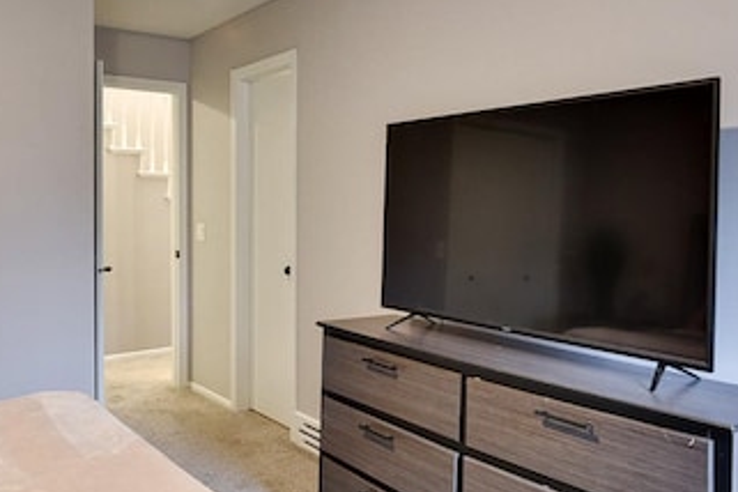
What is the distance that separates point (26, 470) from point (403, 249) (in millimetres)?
1546

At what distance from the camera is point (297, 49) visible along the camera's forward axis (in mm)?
3697

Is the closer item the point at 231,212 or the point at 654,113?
the point at 654,113

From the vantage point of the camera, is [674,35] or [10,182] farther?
[10,182]

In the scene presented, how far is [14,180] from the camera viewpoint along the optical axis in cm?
320

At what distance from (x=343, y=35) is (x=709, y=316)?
2.25 metres

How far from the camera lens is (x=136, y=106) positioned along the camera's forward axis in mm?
5842

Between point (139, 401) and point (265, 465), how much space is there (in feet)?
4.86

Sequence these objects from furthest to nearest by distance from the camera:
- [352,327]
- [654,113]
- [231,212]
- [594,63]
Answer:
[231,212], [352,327], [594,63], [654,113]

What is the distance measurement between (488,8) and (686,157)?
3.70 ft

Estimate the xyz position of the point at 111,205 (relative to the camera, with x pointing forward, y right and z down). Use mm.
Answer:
(5799, -2163, -340)

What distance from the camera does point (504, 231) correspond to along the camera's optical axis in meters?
2.26

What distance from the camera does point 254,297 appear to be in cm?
434

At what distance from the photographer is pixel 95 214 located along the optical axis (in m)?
3.50

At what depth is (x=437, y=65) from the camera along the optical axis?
2.84 metres

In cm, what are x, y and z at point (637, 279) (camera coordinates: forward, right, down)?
(187, 71, 9)

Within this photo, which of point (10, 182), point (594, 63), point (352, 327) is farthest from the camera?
point (10, 182)

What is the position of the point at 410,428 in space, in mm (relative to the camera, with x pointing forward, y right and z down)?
(2315, 133, 598)

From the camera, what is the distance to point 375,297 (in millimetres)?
3191

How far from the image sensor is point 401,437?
235cm

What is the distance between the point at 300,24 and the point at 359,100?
71 centimetres

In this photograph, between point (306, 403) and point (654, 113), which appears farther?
point (306, 403)

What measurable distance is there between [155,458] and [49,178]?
7.00 ft
